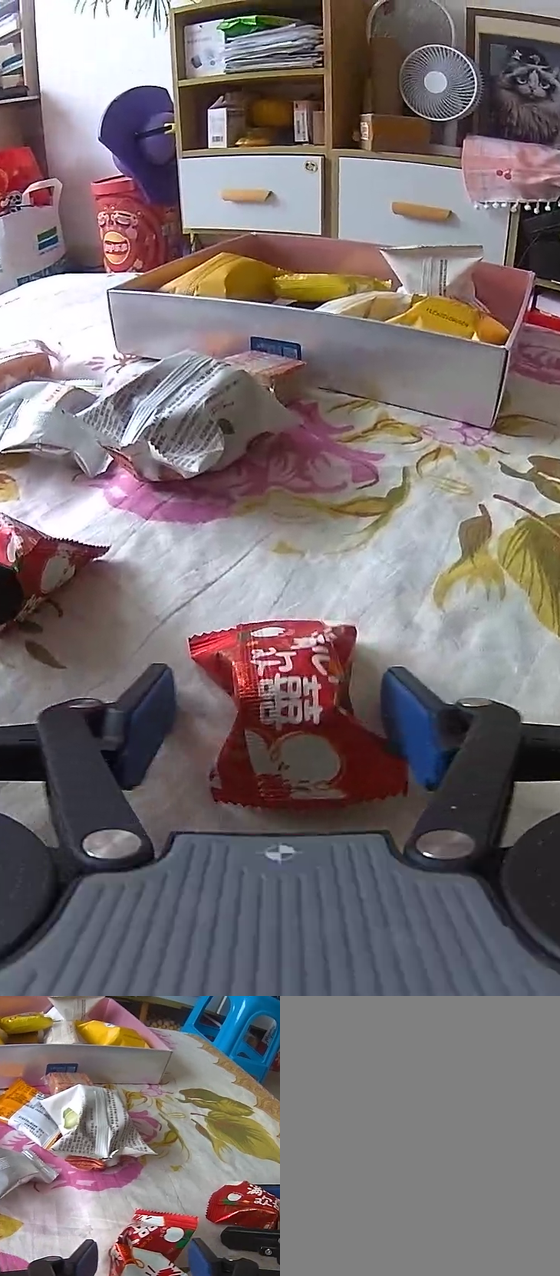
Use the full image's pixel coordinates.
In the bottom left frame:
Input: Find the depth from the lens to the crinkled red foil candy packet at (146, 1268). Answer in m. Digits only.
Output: 0.129
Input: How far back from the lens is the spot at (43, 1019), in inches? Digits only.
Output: 12.7
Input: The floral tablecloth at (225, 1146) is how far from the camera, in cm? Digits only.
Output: 30.0
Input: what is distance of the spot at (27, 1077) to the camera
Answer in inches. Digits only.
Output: 10.5
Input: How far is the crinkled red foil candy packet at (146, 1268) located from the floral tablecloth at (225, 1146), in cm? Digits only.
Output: 19.9
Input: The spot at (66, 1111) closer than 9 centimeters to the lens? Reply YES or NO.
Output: NO
